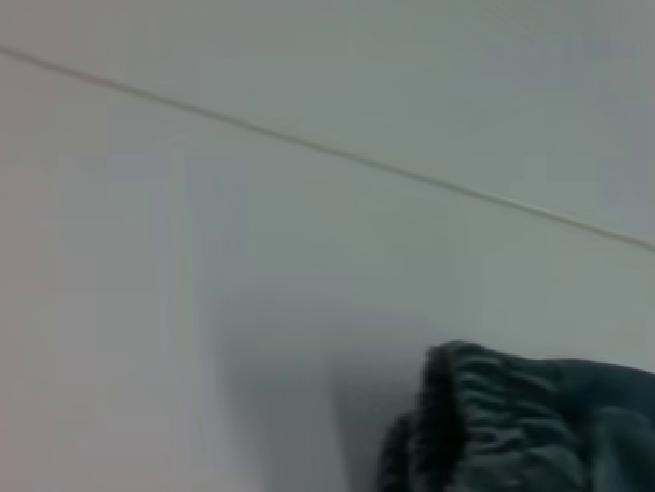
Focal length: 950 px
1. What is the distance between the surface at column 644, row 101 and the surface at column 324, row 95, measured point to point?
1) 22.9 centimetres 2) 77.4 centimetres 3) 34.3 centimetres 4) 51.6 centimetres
1
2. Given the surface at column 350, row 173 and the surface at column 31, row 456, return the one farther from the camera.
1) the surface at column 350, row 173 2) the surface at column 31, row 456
1
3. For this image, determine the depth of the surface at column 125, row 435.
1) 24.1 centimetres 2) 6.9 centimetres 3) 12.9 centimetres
1
